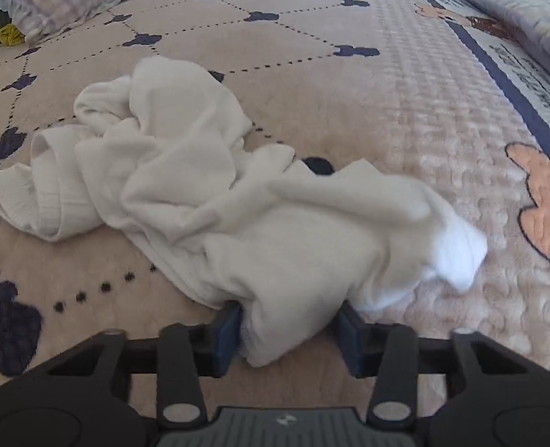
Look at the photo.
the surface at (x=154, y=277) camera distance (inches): 7.0
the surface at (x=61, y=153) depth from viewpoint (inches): 7.7
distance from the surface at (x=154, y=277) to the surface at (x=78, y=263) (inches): 2.0
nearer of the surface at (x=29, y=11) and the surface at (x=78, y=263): surface at (x=78, y=263)
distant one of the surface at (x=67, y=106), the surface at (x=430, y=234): surface at (x=67, y=106)
